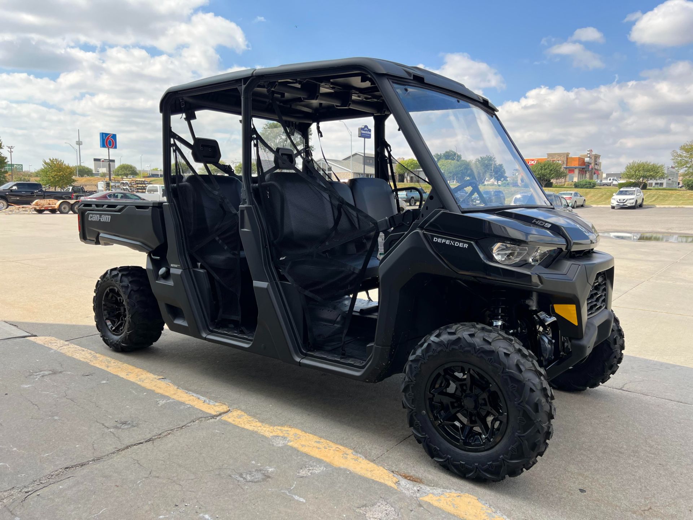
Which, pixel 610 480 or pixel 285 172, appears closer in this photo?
pixel 610 480

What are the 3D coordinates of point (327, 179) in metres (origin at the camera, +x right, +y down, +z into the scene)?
(-0.15, -0.65, 4.34)

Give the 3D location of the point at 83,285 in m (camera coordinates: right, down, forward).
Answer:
(-3.95, 0.39, 8.10)

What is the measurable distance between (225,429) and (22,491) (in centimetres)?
110

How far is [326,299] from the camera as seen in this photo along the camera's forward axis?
12.4 feet

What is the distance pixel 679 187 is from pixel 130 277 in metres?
86.3

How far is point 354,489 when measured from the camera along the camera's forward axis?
273 centimetres

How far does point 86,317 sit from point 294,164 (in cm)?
375

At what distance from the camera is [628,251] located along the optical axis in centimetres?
1301

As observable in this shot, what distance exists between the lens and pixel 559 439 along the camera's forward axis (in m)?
3.35

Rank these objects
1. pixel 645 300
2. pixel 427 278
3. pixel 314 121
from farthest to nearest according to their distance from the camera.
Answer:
pixel 645 300, pixel 314 121, pixel 427 278

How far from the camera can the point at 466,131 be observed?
3.49m

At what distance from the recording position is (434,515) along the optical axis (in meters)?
2.54

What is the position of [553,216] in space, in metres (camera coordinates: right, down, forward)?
(1.16, -0.24, 3.02)

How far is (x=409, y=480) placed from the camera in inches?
112

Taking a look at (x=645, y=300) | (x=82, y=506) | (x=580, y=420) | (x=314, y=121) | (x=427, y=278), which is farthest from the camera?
(x=645, y=300)

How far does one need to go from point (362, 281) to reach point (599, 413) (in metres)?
1.88

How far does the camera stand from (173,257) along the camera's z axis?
14.3 feet

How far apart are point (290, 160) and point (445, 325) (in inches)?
68.4

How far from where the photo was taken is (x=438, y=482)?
2834 mm

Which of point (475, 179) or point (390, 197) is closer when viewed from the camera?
point (475, 179)

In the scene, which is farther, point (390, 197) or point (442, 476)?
point (390, 197)

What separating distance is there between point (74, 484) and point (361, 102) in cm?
346
